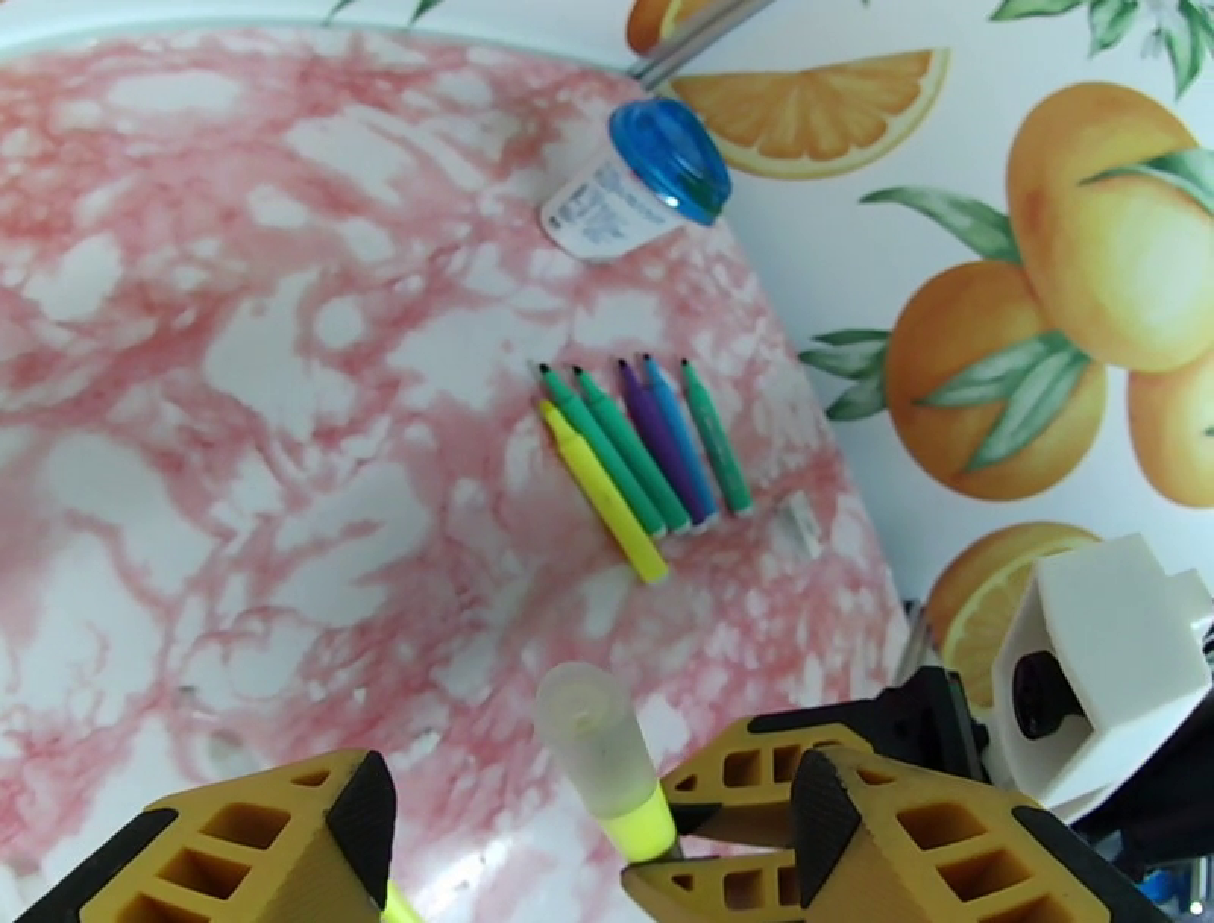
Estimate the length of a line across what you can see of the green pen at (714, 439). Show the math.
True size ≈ 12.1 cm
Edge pixels: (683, 359), (744, 513)
Size in the image = √((744 - 683)² + (513 - 359)²) = 166 px
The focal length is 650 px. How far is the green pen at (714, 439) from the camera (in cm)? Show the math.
Depth = focal length · true size / size in the image = 650 · 12.1 / 166 = 47.4 cm
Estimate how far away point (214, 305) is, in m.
0.24
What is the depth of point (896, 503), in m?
0.70
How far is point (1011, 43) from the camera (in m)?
0.42
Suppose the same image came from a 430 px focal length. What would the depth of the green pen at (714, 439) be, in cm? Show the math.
Depth = focal length · true size / size in the image = 430 · 12.1 / 166 = 31.3 cm
